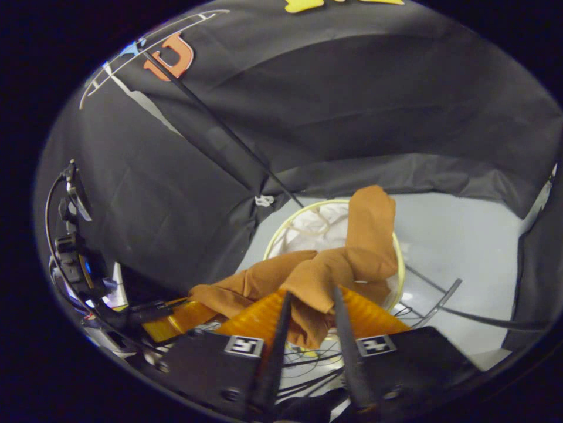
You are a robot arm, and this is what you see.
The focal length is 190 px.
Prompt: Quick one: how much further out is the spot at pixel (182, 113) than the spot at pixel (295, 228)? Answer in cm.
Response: Around 11.5 cm, I think.

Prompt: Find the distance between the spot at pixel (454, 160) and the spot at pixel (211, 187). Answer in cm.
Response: Looks like 125.7 cm.

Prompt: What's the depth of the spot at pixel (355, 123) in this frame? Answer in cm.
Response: That's 57.8 cm.

